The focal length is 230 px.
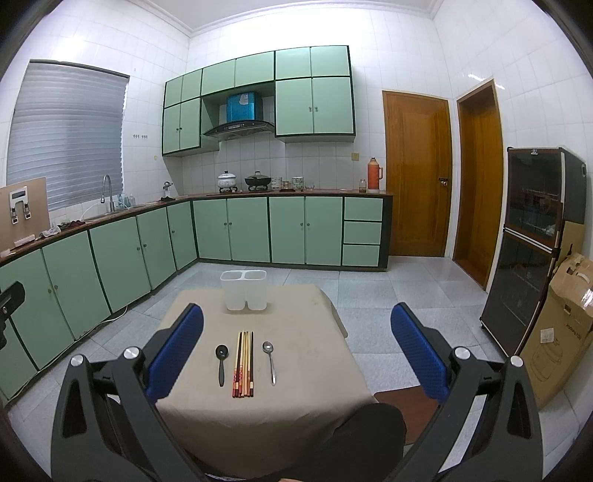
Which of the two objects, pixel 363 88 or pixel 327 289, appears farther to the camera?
pixel 363 88

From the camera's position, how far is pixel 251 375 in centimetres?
46.8

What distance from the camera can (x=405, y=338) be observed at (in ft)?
0.35

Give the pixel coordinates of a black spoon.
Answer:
(221, 355)

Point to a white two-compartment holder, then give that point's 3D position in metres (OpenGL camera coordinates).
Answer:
[244, 284], at (-0.175, -0.136, -0.722)

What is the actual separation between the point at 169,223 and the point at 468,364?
2422 mm

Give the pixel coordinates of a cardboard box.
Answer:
(560, 334)

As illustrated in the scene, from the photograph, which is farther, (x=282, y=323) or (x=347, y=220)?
(x=347, y=220)

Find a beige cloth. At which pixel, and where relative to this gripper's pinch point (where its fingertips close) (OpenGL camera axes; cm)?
[297, 371], offset (-0.3, -27.1, -35.8)

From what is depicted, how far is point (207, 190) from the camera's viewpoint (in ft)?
9.46

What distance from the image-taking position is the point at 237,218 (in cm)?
233.9

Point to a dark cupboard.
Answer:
(534, 237)

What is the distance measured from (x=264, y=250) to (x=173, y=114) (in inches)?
82.55

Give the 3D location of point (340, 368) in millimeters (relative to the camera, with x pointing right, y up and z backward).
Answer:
(104, -306, -490)

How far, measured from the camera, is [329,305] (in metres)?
0.83

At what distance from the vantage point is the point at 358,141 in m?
2.38

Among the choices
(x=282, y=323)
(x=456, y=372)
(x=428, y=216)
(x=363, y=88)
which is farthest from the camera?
(x=428, y=216)

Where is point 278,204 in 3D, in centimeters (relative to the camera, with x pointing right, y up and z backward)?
(-18.5, 37.5, -221.2)

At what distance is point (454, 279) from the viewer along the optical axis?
192.0 cm

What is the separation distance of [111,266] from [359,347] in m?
1.86

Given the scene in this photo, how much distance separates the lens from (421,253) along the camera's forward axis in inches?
102.24

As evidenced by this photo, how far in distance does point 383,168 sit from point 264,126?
55.77 inches

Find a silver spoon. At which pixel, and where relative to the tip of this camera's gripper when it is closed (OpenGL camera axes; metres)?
[270,358], offset (-0.073, -0.259, -0.401)
